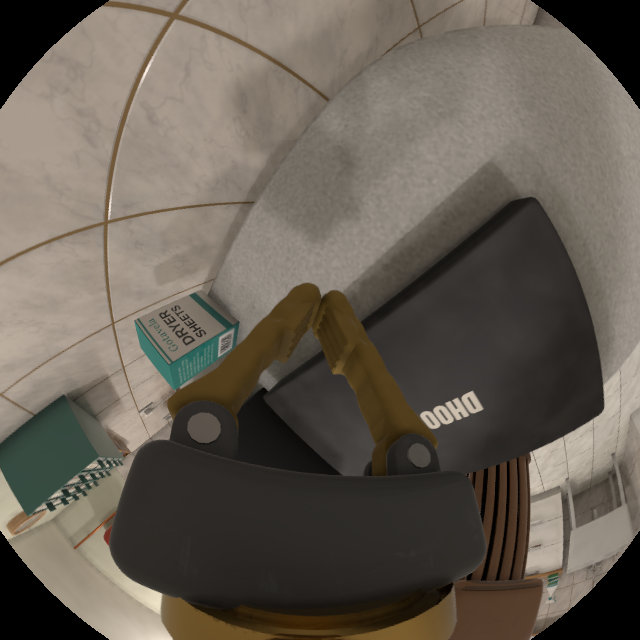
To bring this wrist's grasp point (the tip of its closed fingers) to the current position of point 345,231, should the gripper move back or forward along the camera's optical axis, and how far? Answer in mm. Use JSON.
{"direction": "forward", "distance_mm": 39}

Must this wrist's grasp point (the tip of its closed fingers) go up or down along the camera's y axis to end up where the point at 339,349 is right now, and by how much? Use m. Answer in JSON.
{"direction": "down", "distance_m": 0.021}

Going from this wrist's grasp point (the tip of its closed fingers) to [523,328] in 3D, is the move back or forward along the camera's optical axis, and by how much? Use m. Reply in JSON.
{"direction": "back", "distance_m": 0.030}

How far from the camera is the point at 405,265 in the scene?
16.4 cm

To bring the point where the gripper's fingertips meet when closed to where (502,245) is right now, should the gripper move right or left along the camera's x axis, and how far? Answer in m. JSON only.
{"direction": "right", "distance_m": 0.105}

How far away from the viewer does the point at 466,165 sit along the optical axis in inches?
4.35

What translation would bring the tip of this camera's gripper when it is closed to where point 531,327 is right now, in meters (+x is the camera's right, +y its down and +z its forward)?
(0.136, 0.013, -0.033)

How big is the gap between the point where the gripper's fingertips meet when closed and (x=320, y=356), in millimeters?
79

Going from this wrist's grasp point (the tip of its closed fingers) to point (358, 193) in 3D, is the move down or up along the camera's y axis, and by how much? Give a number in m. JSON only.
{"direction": "up", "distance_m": 0.089}

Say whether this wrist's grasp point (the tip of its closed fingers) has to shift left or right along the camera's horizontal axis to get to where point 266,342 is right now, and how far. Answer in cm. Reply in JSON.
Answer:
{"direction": "left", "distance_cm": 1.9}

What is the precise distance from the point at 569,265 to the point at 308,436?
30.0 cm

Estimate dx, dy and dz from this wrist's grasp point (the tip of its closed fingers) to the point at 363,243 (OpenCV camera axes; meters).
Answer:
(0.036, -0.052, 0.037)

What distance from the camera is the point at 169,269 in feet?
1.00

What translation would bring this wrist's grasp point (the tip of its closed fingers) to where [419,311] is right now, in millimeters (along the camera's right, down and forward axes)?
(66, 3, 3)

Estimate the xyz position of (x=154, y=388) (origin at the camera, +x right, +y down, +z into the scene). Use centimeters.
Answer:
(-62.2, 25.7, 68.6)

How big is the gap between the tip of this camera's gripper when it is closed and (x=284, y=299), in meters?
0.03

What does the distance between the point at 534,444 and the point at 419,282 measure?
189mm

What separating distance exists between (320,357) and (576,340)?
206 mm

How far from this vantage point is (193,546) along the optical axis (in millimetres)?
20

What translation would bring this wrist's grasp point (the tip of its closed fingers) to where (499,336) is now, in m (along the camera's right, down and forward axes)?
(0.117, 0.019, -0.019)
